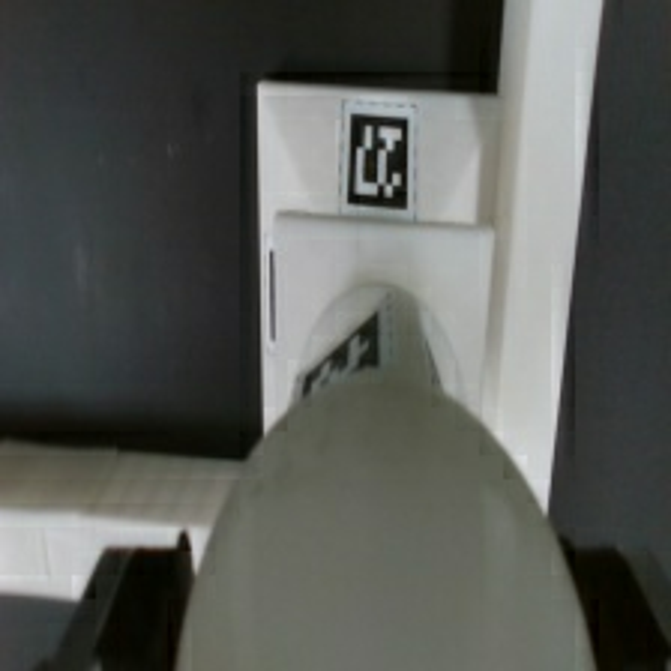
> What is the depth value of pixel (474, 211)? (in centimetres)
about 17.0 cm
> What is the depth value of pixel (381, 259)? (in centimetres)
about 12.4 cm
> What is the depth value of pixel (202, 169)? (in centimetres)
about 18.5 cm
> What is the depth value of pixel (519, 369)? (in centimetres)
about 16.3 cm
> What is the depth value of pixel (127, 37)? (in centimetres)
about 17.8 cm
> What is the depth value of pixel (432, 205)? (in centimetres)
about 16.5 cm
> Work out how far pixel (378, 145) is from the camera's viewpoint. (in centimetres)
about 16.7 cm
